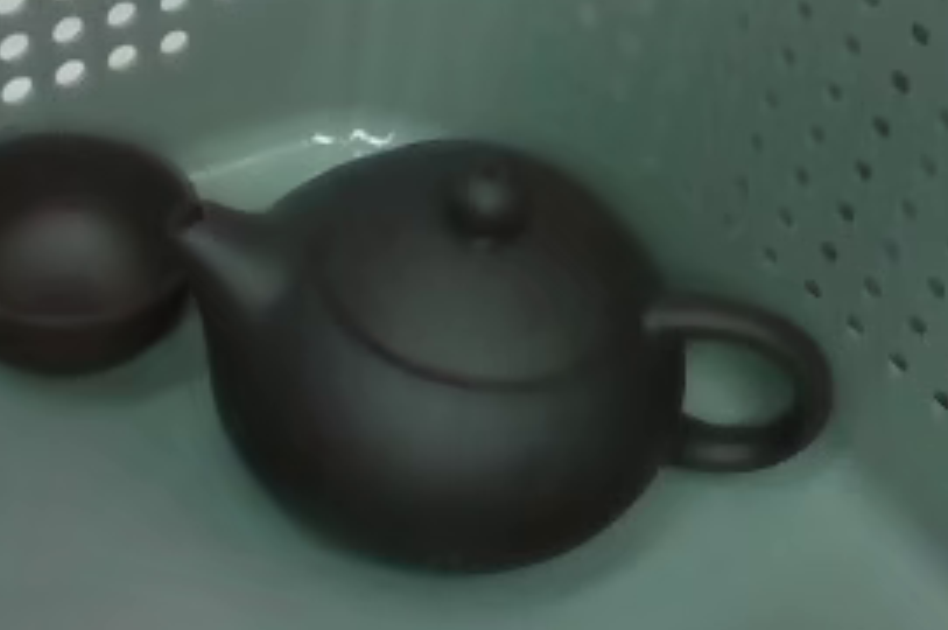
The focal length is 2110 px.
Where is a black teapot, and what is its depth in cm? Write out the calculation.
Position in the image: (442, 337)
Edges: (454, 144), (569, 548)
Apparent size = sqrt((569 - 454)**2 + (548 - 144)**2) = 420 px
Actual size ~ 7.3 cm
Distance from the camera = focal length * actual size / apparent size = 2110 * 7.3 / 420 = 36.7 cm
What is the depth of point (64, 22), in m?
0.370
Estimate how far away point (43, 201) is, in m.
0.382
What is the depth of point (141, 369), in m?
0.382
